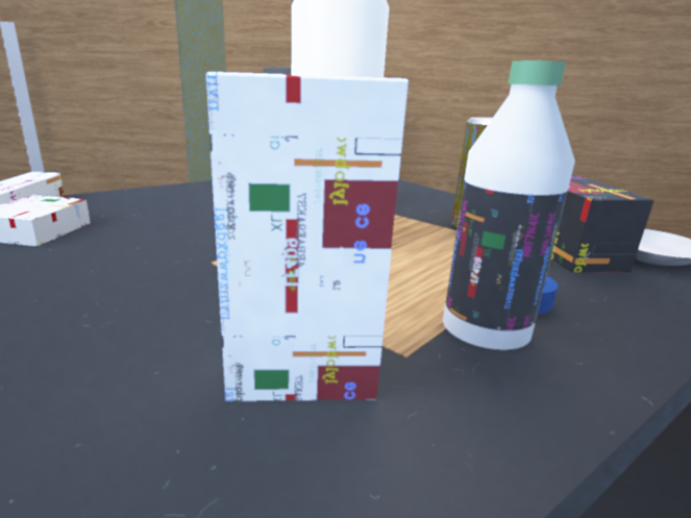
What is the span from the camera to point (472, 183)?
0.30m

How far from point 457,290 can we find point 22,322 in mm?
317

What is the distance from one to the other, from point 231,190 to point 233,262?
0.04 meters

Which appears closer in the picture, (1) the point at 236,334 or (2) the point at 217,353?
(1) the point at 236,334

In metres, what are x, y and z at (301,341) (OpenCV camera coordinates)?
(-0.024, 0.045, 0.241)

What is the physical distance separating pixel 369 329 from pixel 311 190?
8.3cm

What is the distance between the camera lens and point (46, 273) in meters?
0.39

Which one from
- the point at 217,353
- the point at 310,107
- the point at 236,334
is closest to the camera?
the point at 310,107

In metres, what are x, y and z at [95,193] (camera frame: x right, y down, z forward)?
(-0.384, -0.101, 0.667)

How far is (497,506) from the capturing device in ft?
0.66

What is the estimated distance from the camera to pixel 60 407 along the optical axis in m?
0.24

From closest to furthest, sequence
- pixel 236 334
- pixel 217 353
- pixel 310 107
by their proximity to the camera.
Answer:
pixel 310 107, pixel 236 334, pixel 217 353

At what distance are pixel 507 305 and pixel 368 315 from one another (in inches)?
4.60

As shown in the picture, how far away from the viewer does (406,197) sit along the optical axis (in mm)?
735

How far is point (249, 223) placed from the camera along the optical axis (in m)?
0.21

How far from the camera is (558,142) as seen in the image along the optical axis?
0.28 meters

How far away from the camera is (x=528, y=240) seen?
28.9cm

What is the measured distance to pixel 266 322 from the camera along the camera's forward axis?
0.23 meters

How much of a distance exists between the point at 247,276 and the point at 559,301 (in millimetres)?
295

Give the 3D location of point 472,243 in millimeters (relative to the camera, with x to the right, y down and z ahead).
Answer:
(84, -10, 304)

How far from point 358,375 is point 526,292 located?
132 mm
